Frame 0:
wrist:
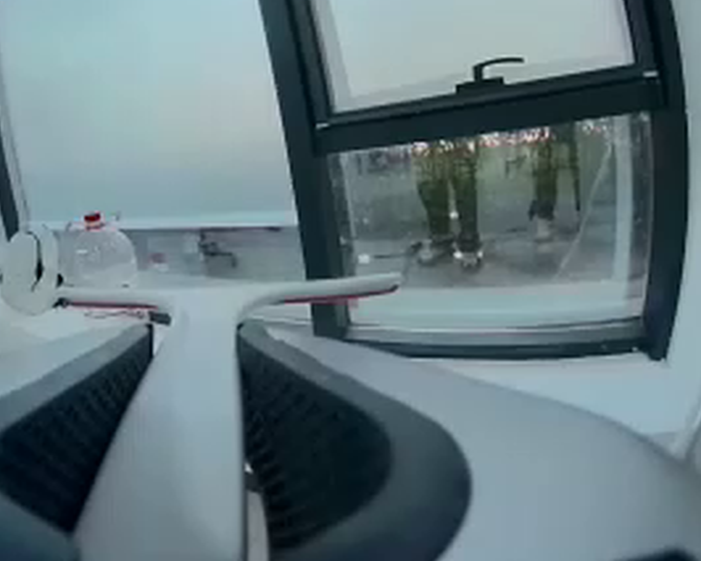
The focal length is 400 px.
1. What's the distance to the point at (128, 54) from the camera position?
110.5 centimeters
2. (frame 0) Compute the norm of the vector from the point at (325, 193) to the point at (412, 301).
42.1 centimeters
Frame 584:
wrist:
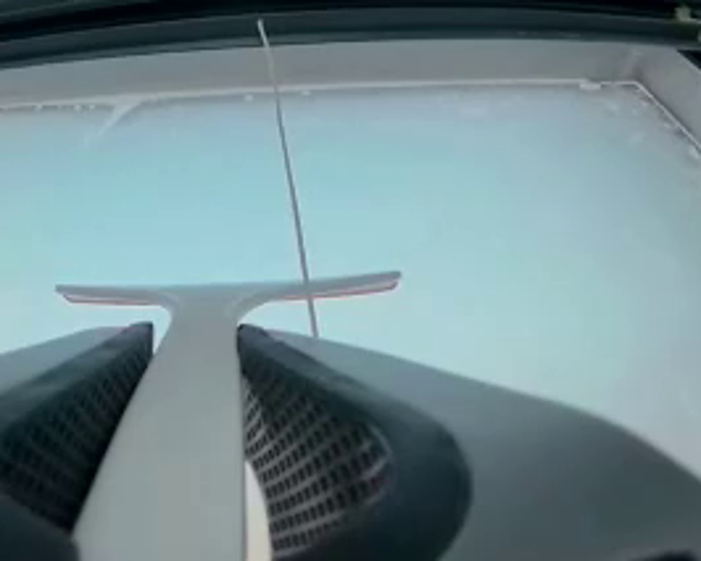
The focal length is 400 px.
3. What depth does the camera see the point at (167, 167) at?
23.0 centimeters
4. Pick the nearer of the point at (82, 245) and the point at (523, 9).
The point at (82, 245)
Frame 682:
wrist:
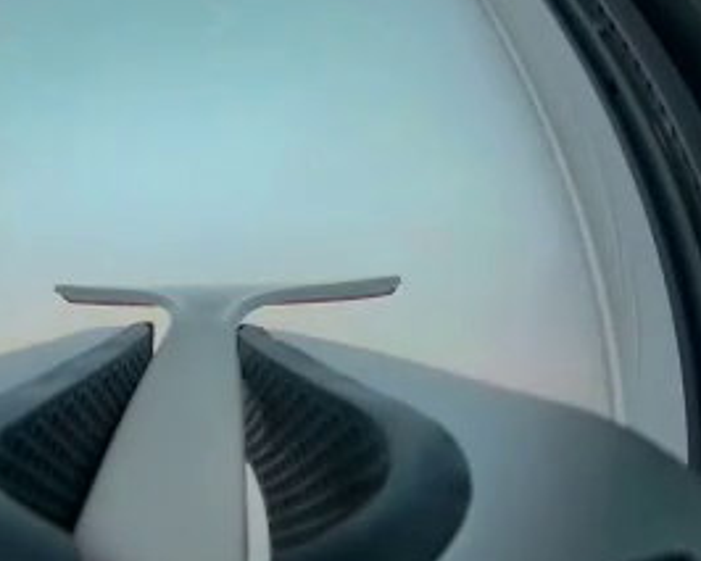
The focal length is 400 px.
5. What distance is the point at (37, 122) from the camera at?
18.8 centimeters
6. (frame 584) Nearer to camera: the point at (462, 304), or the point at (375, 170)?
The point at (462, 304)
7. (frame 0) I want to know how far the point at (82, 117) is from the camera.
127.6 centimeters
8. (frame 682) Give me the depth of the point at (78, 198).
18.9 centimeters
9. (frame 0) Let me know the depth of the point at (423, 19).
92.2 centimeters
